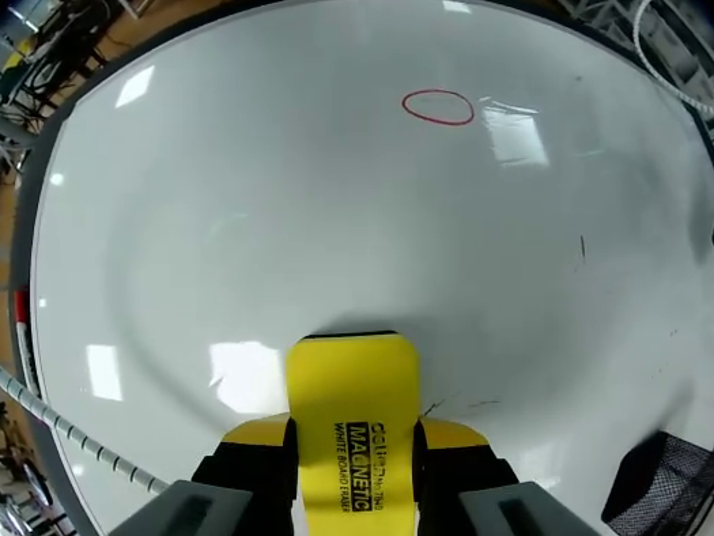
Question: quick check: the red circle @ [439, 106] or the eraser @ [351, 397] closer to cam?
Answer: eraser

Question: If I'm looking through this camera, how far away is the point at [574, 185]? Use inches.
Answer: 5.2

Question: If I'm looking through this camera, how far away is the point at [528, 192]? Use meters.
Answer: 0.133

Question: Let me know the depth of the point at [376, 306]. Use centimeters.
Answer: 12.8

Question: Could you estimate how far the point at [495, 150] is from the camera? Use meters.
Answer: 0.137

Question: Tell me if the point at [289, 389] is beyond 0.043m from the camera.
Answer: Yes.

